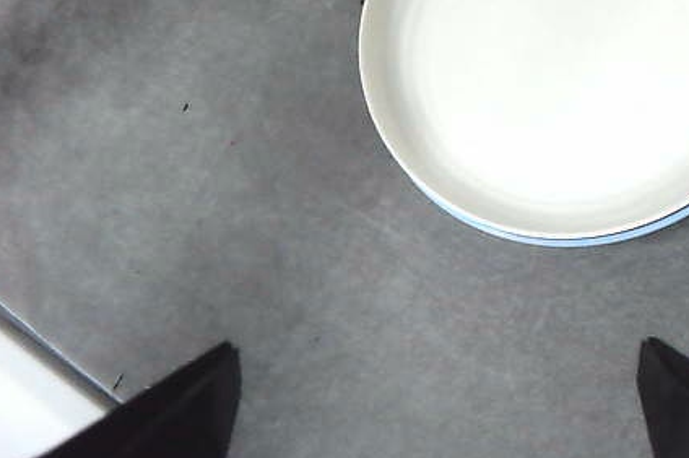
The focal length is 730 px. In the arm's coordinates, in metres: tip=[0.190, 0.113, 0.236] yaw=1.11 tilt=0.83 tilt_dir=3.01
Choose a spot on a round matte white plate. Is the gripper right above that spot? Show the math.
Round matte white plate: at (582, 41)
Going straight down, the gripper lands at: (605, 448)
Gap right in the image ≈ 0.006 m, ignoring height (the point only appears left of the landing spot because of the viewpoint)
Gap up in the image ≈ 0.190 m
Image right, in the arm's axes = (cos(yaw), sin(yaw)) = (cos(1.11), sin(1.11)) = (0.445, 0.896)
Image up, in the arm's axes = (-sin(yaw), cos(yaw)) = (-0.896, 0.445)
Move = gap right · image right + gap up · image up = 0.006 · (0.445, 0.896) + 0.190 · (-0.896, 0.445) = (-0.168, 0.090) m
New position = tip + move = (0.190, 0.113) + (-0.168, 0.090) = (0.022, 0.203) m
Distance to move = √((-0.168)² + 0.090²) = 0.191 m
Lined up (within 0.02 m)? 0.191 ≥ 0.02, so no
